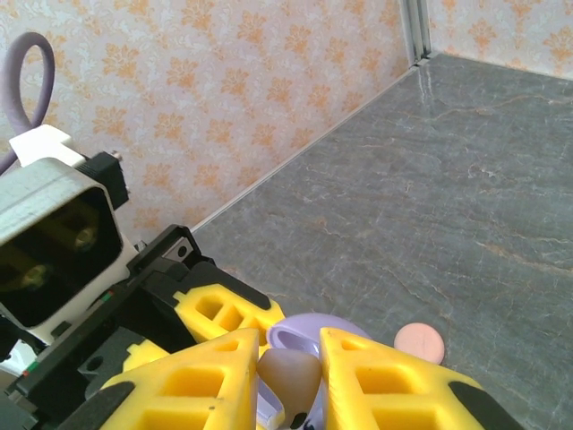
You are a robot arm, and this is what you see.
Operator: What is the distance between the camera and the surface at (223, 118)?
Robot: 66.0 cm
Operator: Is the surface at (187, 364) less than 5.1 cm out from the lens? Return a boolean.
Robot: False
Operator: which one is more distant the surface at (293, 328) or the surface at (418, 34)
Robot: The surface at (418, 34)
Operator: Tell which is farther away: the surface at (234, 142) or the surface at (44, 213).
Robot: The surface at (234, 142)
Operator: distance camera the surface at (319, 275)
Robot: 48.2 cm
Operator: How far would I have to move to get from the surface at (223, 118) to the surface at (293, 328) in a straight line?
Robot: 59.9 cm
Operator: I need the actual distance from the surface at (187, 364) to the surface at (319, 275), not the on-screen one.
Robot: 42.0 cm
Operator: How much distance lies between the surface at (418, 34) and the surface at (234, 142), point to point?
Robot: 46.2 cm
